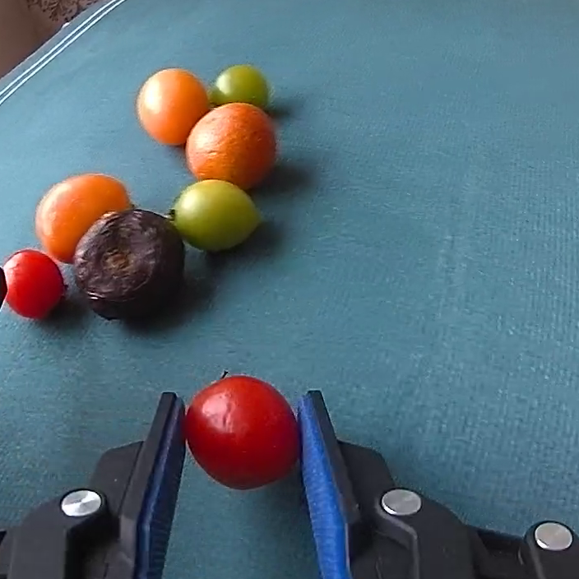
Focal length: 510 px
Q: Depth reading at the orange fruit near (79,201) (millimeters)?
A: 195 mm.
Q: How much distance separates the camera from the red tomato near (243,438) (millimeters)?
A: 112 mm.
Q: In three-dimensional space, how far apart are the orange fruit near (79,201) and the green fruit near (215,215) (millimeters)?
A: 58 mm.
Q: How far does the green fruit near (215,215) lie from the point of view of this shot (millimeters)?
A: 184 mm.
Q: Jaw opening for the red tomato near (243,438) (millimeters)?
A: 26 mm.
